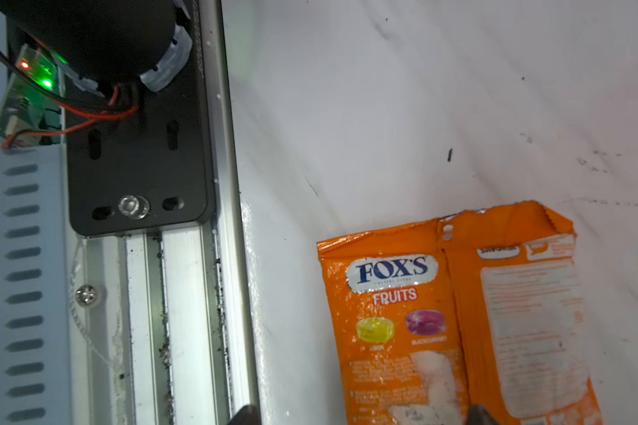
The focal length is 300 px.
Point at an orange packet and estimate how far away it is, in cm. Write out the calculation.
Location: (417, 326)
Edge pixels: (345, 401), (586, 365)
Size in the image = sqrt((586 - 345)^2 + (401 - 365)^2) = 244 px
Actual size ≈ 11.9 cm
Depth = focal length * actual size / size in the image = 300 * 11.9 / 244 = 14.6 cm
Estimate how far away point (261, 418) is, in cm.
15.5
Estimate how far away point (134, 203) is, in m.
0.155
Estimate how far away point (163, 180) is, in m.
0.158
